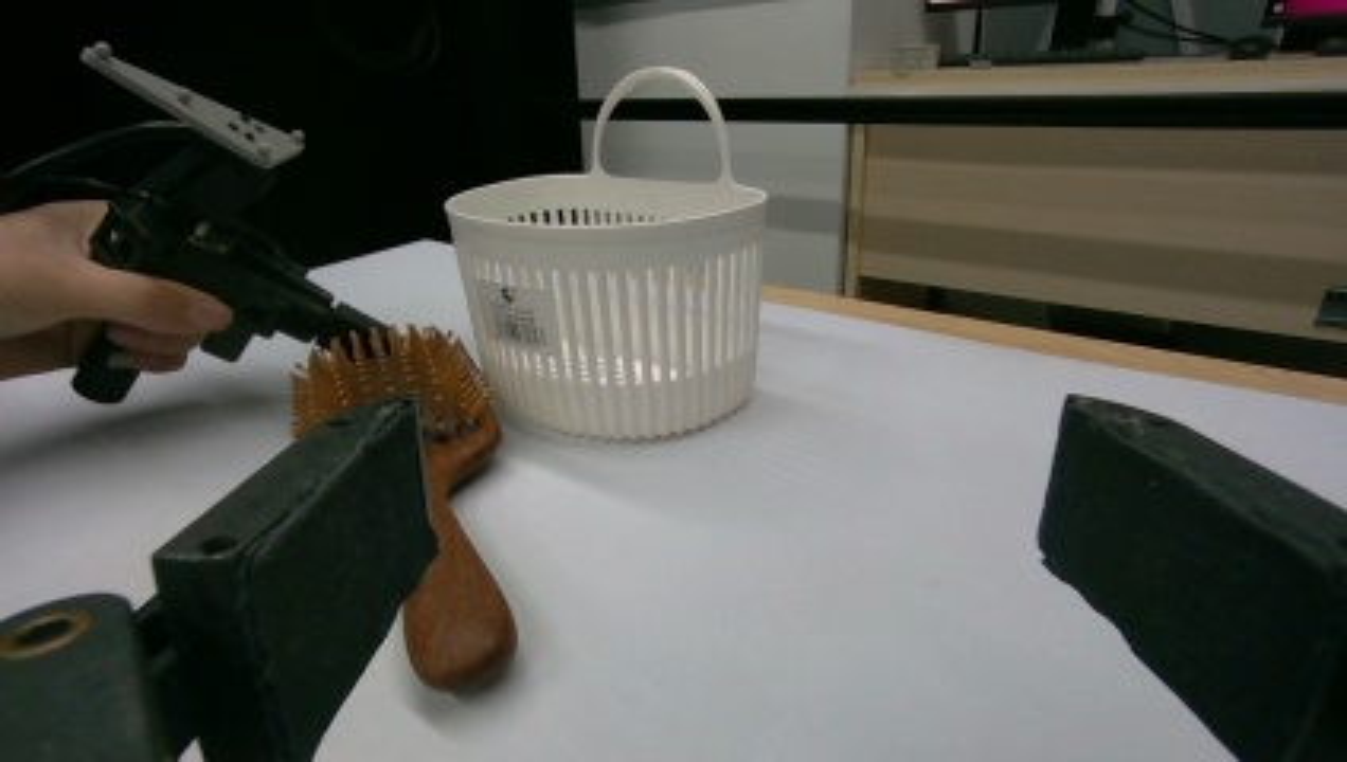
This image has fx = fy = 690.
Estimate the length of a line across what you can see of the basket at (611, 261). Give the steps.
Real span ≈ 13.6 cm
Opposite edges: (468, 295), (759, 229)
Span in pixels = sqrt((759 - 468)^2 + (295 - 229)^2) = 298 px
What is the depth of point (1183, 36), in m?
1.508
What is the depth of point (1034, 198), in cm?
127.8
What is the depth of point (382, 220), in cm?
116.5
